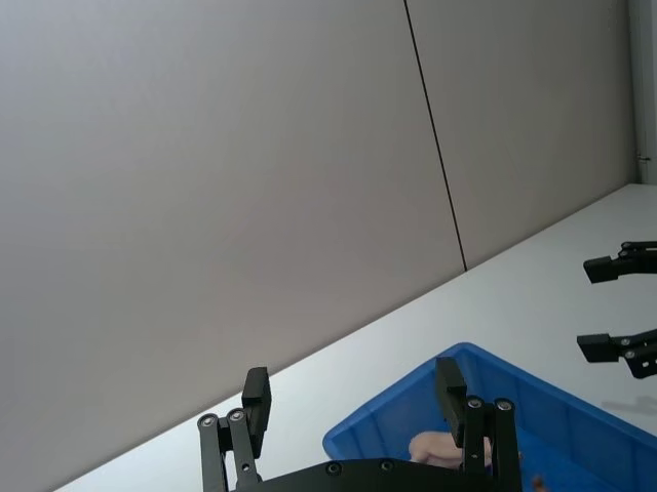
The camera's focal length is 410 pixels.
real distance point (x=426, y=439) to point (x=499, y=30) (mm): 596
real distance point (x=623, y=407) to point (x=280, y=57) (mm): 527
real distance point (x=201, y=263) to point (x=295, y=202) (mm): 146
